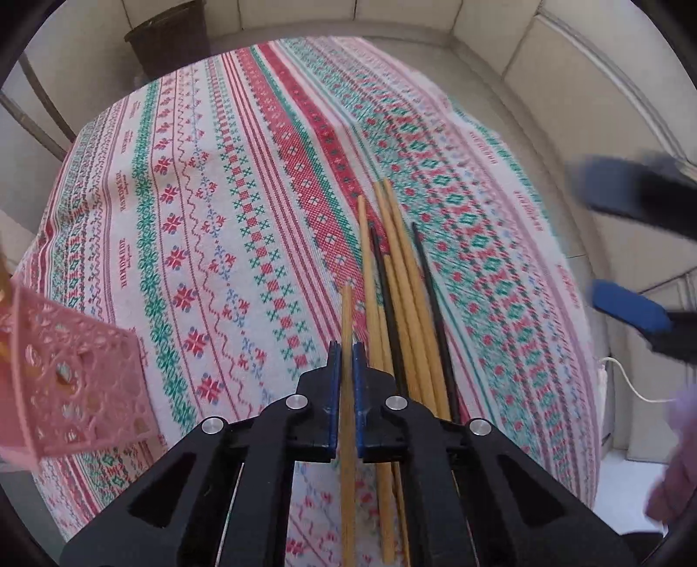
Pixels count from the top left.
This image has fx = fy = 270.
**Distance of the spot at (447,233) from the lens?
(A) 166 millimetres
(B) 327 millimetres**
(A) 166 millimetres

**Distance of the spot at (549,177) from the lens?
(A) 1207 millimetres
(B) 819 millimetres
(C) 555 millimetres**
(C) 555 millimetres

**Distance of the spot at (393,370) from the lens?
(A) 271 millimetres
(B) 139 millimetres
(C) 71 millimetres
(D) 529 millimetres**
(B) 139 millimetres

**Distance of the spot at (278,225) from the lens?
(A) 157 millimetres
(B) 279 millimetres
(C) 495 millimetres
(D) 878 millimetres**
(A) 157 millimetres

